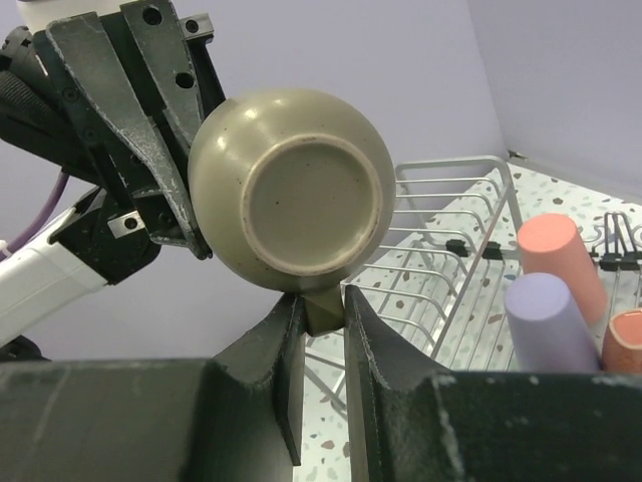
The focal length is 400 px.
Question: If the centre marker had to be moved to sit on the dish rack at [433, 263], should the marker go left or right?
[a] left [b] right
Answer: [b] right

Question: If arms enter from the left and right edges of the photo and the nearer arm always does the grasp, should the right arm take the dish rack at [433, 263]?
[a] no [b] yes
Answer: [b] yes

